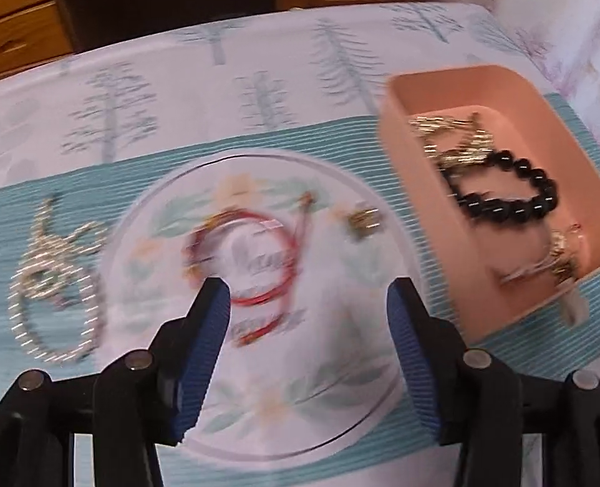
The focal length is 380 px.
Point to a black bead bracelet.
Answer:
[508,189]

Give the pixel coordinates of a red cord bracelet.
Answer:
(252, 257)

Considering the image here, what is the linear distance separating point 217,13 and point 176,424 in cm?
85.7

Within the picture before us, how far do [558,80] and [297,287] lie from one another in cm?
60.8

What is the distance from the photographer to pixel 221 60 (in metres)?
0.309

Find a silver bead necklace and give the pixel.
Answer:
(55,289)

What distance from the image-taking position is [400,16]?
346 mm

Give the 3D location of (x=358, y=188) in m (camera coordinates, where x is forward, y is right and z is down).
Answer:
(0.252, 0.039, -0.037)

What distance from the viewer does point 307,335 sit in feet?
0.691

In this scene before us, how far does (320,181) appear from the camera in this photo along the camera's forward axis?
0.255m

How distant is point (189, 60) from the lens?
31.0cm

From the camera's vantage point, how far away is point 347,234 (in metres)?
0.238

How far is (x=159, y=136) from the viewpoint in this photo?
0.271m

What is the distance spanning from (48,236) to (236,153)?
152 mm

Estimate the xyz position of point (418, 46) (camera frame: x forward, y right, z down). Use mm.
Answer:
(324, 116, -189)

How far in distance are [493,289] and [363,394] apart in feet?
0.288

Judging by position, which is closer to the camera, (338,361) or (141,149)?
(338,361)

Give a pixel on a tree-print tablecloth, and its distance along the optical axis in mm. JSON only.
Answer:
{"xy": [196, 83], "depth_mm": 296}

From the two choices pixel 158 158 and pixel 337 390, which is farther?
pixel 158 158

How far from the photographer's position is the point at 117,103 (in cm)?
28.7

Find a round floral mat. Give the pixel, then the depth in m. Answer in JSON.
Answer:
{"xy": [258, 419], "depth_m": 0.190}
